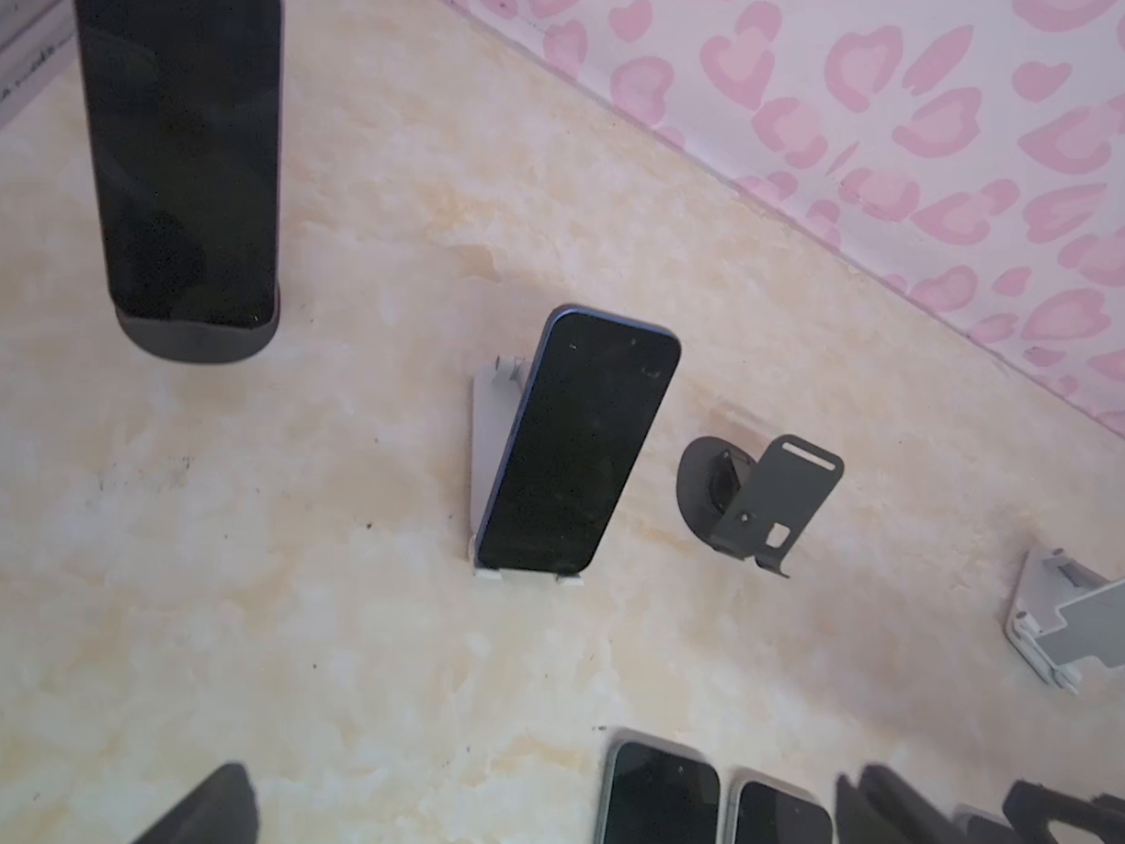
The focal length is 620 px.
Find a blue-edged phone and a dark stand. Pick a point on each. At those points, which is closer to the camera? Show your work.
Blue-edged phone: pixel (603, 362), depth: about 29.5 cm
Dark stand: pixel (738, 496), depth: about 39.2 cm
Depths: 29.5 < 39.2
Closer: blue-edged phone
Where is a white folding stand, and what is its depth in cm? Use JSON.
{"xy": [1075, 615], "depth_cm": 48.5}
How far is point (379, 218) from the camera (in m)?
0.420
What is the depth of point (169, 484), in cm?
31.4
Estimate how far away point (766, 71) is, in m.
0.534
